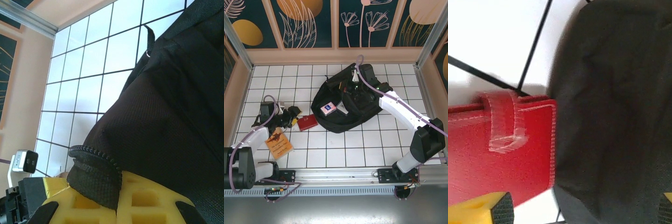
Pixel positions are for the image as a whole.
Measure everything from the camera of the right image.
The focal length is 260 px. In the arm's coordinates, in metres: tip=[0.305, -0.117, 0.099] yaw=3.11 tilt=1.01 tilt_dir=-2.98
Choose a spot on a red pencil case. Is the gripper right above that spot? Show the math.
Red pencil case: at (478, 155)
Going straight down, the gripper lands at: (462, 154)
Offset right in the picture ≈ 0.009 m
Offset up in the picture ≈ -0.004 m
Picture right, in the arm's axes = (cos(yaw), sin(yaw)) = (cos(3.11), sin(3.11)) = (-1.000, 0.032)
Picture up, in the arm's axes = (-sin(yaw), cos(yaw)) = (-0.032, -1.000)
Move = offset right * picture right + offset up * picture up = 0.009 * (-1.000, 0.032) + (-0.004) * (-0.032, -1.000) = (-0.009, 0.004) m
New position = tip + move = (0.305, -0.117) + (-0.009, 0.004) = (0.296, -0.113) m
Length of the move = sqrt((-0.009)^2 + 0.004^2) = 0.010 m
Lined up (within 0.02 m)? 0.010 < 0.02, so yes
